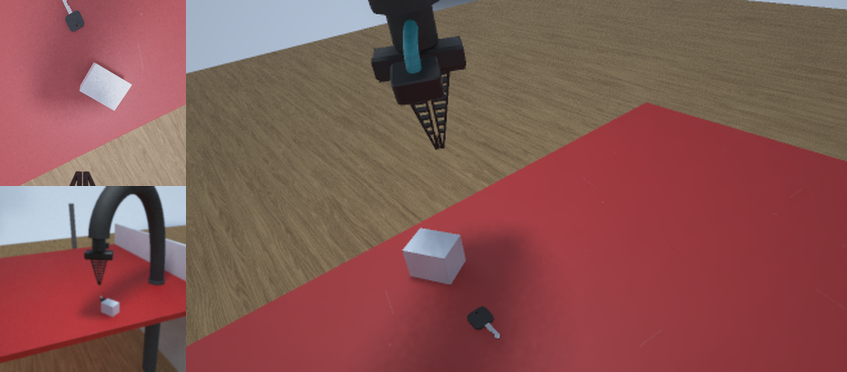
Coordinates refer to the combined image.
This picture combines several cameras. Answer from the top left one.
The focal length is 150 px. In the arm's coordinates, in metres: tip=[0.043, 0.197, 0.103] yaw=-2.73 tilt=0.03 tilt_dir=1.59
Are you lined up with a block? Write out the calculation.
Block: pixel (104, 86)
Going straight down, the gripper lands at: (83, 112)
Offset right in the image ≈ 0.032 m
Offset up in the image ≈ 0.058 m
Image right, in the arm's axes = (cos(yaw), sin(yaw)) = (cos(-2.73), sin(-2.73)) = (-0.916, -0.400)
Image up, in the arm's axes = (-sin(yaw), cos(yaw)) = (0.400, -0.916)
Move = offset right × image right + offset up × image up = 0.032 × (-0.916, -0.400) + 0.058 × (0.400, -0.916) = (-0.006, -0.066) m
New position = tip + move = (0.043, 0.197) + (-0.006, -0.066) = (0.037, 0.131) m
Distance to move = √((-0.006)² + (-0.066)²) = 0.066 m
Lined up (within 0.02 m)? 0.066 ≥ 0.02, so no
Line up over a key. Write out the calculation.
Key: pixel (73, 18)
Going straight down, the gripper lands at: (83, 112)
Offset right in the image ≈ -0.017 m
Offset up in the image ≈ 0.161 m
Image right, in the arm's axes = (cos(yaw), sin(yaw)) = (cos(-2.73), sin(-2.73)) = (-0.916, -0.400)
Image up, in the arm's axes = (-sin(yaw), cos(yaw)) = (0.400, -0.916)
Move = offset right × image right + offset up × image up = -0.017 × (-0.916, -0.400) + 0.161 × (0.400, -0.916) = (0.080, -0.141) m
New position = tip + move = (0.043, 0.197) + (0.080, -0.141) = (0.123, 0.056) m
Distance to move = √(0.080² + (-0.141)²) = 0.162 m
Lined up already (within 0.02 m)? 0.162 ≥ 0.02, so no
